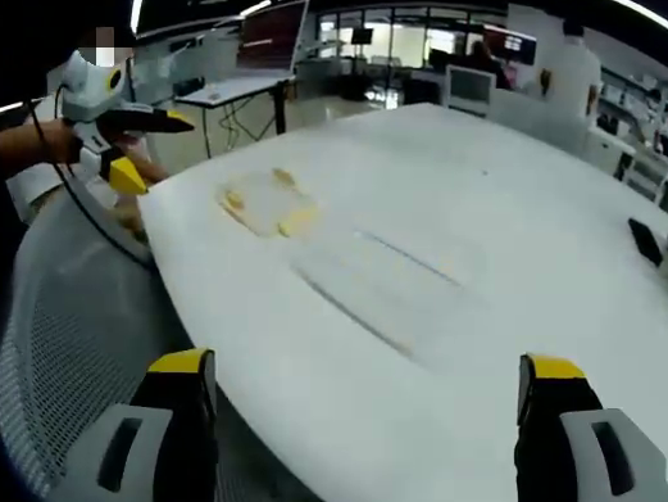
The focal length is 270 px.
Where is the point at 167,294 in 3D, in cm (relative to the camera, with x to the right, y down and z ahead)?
(-22.3, 6.0, 31.0)

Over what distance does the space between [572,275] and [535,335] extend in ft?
0.470

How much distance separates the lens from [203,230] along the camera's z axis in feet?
1.217

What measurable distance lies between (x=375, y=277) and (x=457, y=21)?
4.751m

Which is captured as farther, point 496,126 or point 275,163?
point 496,126

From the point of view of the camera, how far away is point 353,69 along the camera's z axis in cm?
433.7

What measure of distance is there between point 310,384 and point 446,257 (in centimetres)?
21.7

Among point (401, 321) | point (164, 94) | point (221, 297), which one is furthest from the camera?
point (164, 94)

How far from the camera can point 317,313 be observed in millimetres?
263

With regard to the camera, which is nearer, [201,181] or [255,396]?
[255,396]

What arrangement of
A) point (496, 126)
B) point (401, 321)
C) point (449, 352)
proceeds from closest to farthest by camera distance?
point (449, 352) → point (401, 321) → point (496, 126)

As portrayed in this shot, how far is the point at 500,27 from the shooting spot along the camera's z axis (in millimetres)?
1924

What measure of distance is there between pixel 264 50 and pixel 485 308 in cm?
87.1

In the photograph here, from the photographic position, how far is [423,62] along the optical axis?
352.9 centimetres

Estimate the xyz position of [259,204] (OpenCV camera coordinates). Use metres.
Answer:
(-0.118, -0.071, 0.412)

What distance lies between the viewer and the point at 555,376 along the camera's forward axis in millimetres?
67

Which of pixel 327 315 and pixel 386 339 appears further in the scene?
pixel 327 315

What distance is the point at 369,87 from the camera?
431.3cm

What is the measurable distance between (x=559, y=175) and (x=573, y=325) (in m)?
0.533

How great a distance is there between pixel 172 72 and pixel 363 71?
143.16 inches

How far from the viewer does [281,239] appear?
1.144 ft

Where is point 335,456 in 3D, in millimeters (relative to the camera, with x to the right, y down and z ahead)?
(-4, 155, 162)

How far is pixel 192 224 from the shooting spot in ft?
1.257
